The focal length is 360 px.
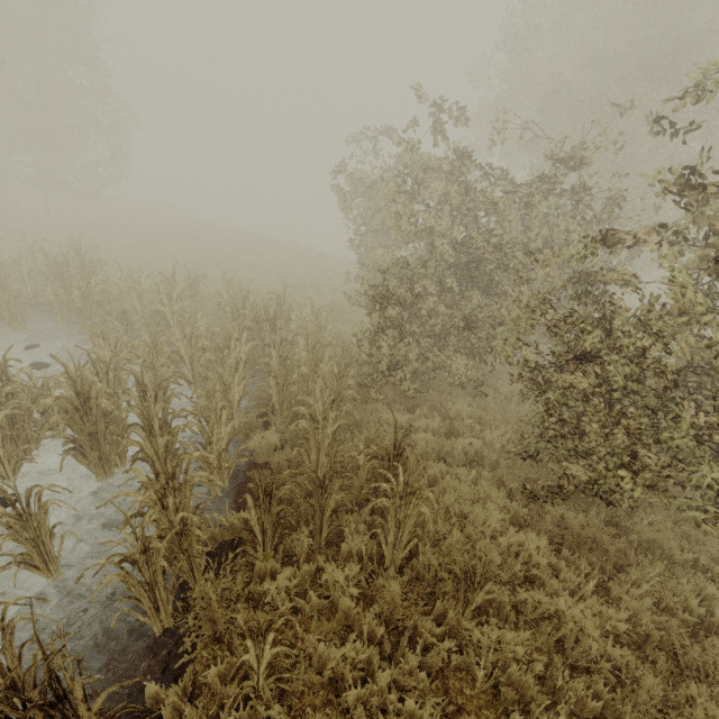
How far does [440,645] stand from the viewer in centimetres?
360

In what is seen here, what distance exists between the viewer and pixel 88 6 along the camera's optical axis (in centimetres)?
2009

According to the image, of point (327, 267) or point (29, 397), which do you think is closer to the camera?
point (29, 397)

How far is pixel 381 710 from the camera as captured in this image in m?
3.35

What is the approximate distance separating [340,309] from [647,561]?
10854 mm

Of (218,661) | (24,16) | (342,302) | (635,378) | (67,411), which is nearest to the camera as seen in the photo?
(218,661)

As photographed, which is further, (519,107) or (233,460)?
(519,107)

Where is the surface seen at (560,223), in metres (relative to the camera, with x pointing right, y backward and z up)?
(3.79, -6.79, 2.58)

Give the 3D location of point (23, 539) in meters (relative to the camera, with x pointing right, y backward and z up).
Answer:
(-3.48, -3.72, -1.86)

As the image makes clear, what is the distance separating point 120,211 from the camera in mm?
32094

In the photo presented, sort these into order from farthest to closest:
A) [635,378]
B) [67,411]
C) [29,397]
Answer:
[29,397] → [67,411] → [635,378]

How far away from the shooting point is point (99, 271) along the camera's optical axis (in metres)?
10.5

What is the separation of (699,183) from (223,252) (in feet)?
70.0

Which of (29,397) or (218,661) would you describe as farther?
(29,397)

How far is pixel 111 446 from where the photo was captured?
17.3 ft

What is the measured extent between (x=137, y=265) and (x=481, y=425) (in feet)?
50.1

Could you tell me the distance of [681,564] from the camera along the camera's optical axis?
4.81 meters

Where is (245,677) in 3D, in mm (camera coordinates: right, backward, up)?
(-1093, -3445, -3052)

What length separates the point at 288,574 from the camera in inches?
160

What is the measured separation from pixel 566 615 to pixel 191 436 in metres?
6.18

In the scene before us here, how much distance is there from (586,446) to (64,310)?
502 inches

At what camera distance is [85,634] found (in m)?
3.73
